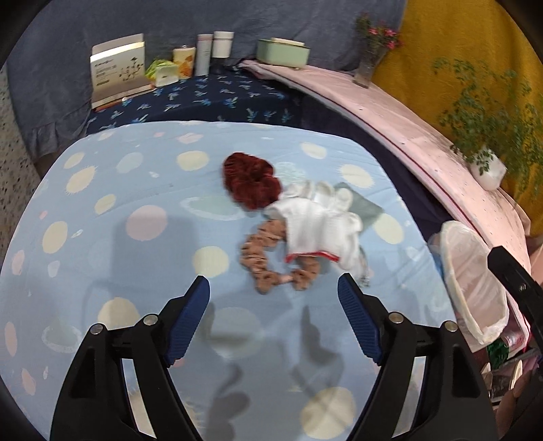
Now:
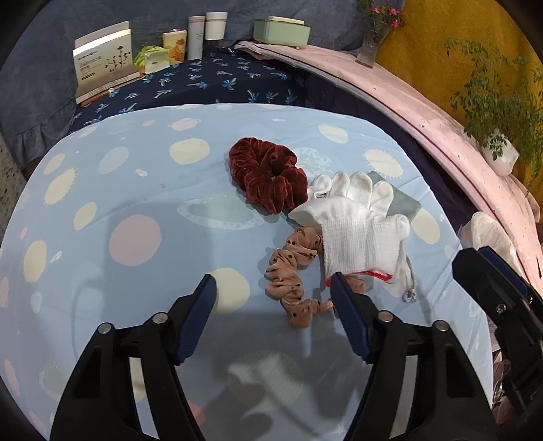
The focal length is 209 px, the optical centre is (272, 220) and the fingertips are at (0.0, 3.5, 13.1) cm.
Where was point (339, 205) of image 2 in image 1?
[301, 204]
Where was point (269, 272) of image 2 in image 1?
[243, 249]
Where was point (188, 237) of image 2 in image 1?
[187, 223]
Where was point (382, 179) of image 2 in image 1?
[347, 188]
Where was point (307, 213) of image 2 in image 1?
[275, 209]
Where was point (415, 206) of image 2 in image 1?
[378, 211]
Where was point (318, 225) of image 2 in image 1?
[283, 218]
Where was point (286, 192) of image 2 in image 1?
[262, 193]
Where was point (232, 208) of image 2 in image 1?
[222, 204]
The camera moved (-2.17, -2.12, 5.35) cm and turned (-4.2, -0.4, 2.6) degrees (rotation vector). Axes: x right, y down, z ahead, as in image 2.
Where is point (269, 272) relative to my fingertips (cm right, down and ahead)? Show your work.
In image 1: (243, 249)
Lens distortion: small
With the camera's turn undone = (243, 249) rotated by (4.2, 0.4, -2.6) degrees = (246, 235)
Parallax in y = 235 - 272 = -37 px
Pixels from centre = 235 - 220 = 15 px
Depth = (focal length * move down - pixels from centre * move ahead) / parallax = (209 * (-2.12) - 15 * 5.35) / (-37) = (-443.08 - 80.25) / (-37) = -523.33 / (-37) = 14.1 cm
Right of the camera = (x - centre x) * depth / focal length = (269 - 272) * 14.1 / 209 = -0.2 cm
Down from the camera = (y - centre y) * depth / focal length = (272 - 220) * 14.1 / 209 = 3.5 cm
Offset = (right, down, depth) - fingertips = (-0.2, 3.5, 14.1) - (0.0, 3.5, 13.1) = (-0.2, 0.0, 1.0) cm
Between the fingers? maybe
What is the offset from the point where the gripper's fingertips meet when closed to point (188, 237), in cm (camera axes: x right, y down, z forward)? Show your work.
In image 1: (187, 223)
Lens distortion: small
With the camera's turn undone = (187, 223) rotated by (4.2, 0.4, -2.6) degrees = (188, 212)
Parallax in y = 212 - 237 = -25 px
Pixels from centre = 212 - 220 = -8 px
Depth = (focal length * move down - pixels from centre * move ahead) / parallax = (209 * (-2.12) - (-8) * 5.35) / (-25) = (-443.08 - (-42.8)) / (-25) = -400.28 / (-25) = 16.0 cm
Right of the camera: about -6.8 cm
Down from the camera: about 1.5 cm
Offset = (right, down, depth) - fingertips = (-6.8, 1.5, 16.0) - (0.0, 3.5, 13.1) = (-6.8, -2.0, 2.9) cm
Between the fingers? no
